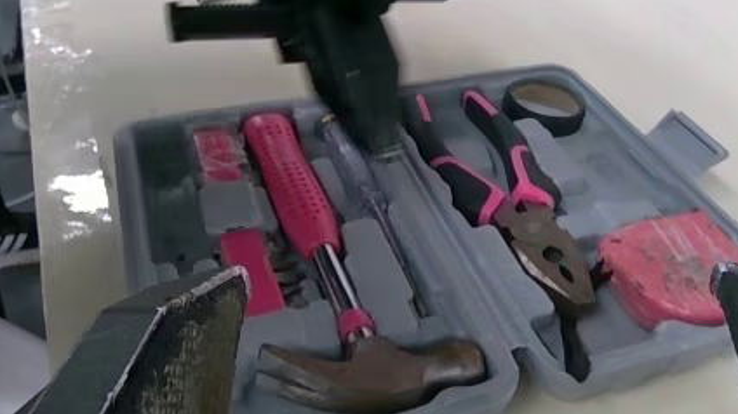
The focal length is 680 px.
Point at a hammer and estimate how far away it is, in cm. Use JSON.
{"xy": [383, 378], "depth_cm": 22.7}
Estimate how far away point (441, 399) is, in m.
0.22
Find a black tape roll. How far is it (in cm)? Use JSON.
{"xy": [542, 100], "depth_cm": 36.1}
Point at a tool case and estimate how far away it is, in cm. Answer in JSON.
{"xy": [618, 176], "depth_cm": 32.0}
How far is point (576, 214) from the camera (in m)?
0.30
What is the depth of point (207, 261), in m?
0.26
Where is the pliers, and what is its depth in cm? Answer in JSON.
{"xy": [523, 211], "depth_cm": 29.7}
